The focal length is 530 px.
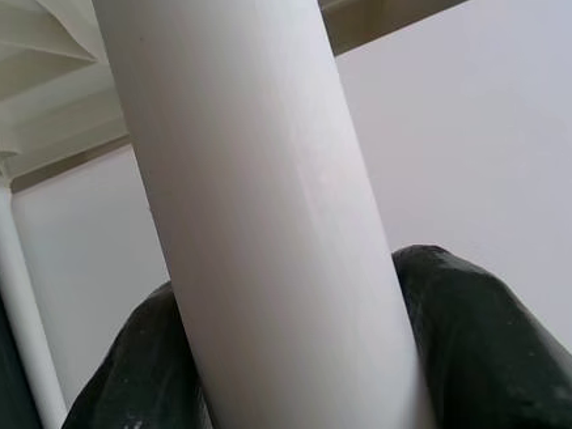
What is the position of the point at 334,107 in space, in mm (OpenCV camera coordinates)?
(6, -14, 73)

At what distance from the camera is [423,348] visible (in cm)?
7.1

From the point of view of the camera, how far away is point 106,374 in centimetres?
6.5

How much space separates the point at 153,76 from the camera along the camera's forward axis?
0.068 meters

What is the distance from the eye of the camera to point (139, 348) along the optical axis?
0.223ft

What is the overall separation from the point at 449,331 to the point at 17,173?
454 mm

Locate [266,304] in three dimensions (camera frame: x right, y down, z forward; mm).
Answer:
(-3, 11, 65)

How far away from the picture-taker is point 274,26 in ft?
0.226

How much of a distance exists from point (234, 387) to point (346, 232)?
0.025 m

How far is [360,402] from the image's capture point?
0.064 meters

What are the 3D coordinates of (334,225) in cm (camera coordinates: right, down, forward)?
(0.6, 0.1, 6.8)

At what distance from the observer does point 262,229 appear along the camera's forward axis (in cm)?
6.5

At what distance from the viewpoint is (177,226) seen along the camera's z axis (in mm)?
68

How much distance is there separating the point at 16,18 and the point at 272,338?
28.8 cm

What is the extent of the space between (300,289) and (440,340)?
0.063 feet

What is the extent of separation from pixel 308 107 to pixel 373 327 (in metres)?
0.029

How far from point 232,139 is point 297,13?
2.0 cm

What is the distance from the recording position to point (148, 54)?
0.067 metres
